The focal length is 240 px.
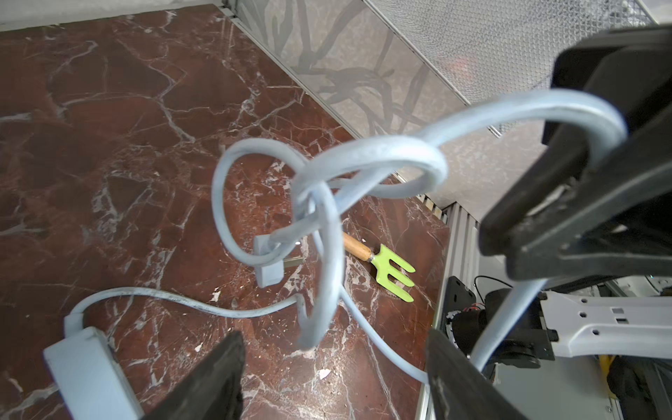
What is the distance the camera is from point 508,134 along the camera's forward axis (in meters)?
0.487

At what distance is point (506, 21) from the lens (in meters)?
0.378

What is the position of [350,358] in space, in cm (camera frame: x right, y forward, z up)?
(2.1, 32.0, -19.1)

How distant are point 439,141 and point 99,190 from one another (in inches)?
14.05

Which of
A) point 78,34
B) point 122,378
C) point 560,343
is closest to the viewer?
point 122,378

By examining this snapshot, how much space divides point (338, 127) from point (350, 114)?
110 millimetres

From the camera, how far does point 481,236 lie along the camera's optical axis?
0.082 metres

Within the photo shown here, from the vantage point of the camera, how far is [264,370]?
0.268 metres

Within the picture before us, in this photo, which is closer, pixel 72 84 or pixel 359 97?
pixel 72 84

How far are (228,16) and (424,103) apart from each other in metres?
0.461

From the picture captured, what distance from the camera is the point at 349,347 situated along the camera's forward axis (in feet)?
1.072

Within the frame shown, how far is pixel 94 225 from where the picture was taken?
25.1cm

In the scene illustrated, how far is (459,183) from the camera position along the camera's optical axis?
59.7 centimetres

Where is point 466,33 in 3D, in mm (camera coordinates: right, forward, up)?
(231, 412, 289)

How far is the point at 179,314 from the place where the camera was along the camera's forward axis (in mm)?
253

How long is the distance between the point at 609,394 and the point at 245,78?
108.9 centimetres

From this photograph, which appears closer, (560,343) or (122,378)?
(122,378)

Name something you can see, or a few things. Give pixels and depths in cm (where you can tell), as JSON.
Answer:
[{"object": "plug", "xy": [269, 268]}, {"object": "power strip", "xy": [88, 366], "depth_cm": 18.3}]
